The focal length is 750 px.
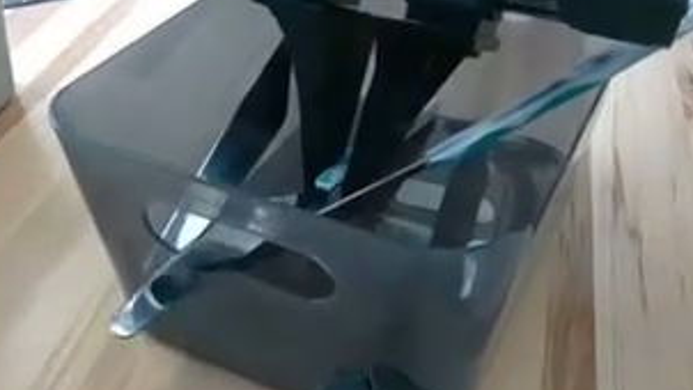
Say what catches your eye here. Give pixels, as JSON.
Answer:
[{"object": "pale blue-silver utensil", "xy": [528, 102]}]

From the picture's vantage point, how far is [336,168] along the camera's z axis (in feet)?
0.884

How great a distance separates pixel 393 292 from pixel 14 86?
11.58 inches

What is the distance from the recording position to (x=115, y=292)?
10.44 inches

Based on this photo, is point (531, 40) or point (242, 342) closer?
point (242, 342)

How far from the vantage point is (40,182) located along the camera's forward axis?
0.318 metres

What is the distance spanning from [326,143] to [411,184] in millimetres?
38

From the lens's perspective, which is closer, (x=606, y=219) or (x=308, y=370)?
(x=308, y=370)

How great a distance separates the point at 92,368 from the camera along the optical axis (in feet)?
0.777

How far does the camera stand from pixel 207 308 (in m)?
0.212

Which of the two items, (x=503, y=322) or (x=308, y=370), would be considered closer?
(x=308, y=370)

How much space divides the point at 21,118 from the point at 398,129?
0.672 ft

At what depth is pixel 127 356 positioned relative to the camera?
24.1cm

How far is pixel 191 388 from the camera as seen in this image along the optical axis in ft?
0.758

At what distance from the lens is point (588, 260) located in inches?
11.19

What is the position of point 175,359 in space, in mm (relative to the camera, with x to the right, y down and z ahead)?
(-57, 55, 240)

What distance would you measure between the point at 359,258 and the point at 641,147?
0.223 m

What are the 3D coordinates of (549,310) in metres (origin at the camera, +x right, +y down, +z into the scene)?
(0.071, 0.041, 0.262)
